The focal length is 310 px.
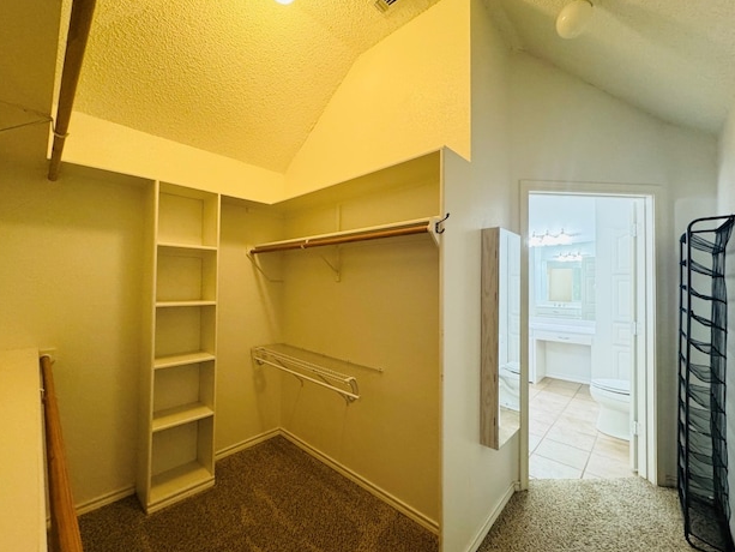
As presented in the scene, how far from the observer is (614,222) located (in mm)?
3340

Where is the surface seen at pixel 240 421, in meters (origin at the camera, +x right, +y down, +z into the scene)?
(-1.04, 1.19, 2.54)

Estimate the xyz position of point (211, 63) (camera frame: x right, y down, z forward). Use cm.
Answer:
(-96, -132, 192)

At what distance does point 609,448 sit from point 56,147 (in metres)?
4.31

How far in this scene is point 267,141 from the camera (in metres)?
2.52

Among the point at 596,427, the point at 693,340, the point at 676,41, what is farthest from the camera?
the point at 596,427

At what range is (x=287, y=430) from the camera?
2.72m

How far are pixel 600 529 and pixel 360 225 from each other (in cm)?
231

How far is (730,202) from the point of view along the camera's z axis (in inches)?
70.0

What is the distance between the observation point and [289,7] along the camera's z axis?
182 cm

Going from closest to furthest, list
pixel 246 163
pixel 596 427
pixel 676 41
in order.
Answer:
pixel 676 41 → pixel 246 163 → pixel 596 427

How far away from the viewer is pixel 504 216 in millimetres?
2011

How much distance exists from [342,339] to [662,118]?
8.73ft

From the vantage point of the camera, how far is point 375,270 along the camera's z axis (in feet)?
6.74

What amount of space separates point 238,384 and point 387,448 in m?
1.33

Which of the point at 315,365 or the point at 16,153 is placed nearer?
the point at 16,153

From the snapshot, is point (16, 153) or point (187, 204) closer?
point (16, 153)

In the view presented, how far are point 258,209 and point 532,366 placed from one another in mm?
4251

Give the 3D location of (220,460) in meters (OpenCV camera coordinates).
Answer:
(-1.13, 1.41, 2.37)

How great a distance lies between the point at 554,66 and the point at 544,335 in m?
3.40

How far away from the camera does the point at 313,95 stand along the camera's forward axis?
2388 millimetres

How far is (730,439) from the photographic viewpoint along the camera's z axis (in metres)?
1.71

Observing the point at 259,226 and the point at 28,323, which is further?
the point at 259,226
